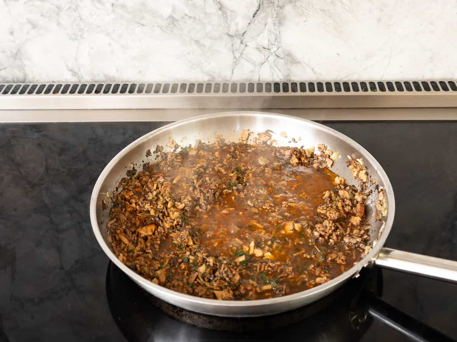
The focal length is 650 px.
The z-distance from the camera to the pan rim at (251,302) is 57.0 cm.
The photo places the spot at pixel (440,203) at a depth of 74.2 cm.
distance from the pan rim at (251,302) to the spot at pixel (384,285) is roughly 16.2 cm
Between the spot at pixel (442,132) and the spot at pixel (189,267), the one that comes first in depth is the spot at pixel (189,267).
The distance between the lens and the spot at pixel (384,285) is 65.5 cm.
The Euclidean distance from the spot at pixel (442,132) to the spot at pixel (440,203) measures 14.1 cm.
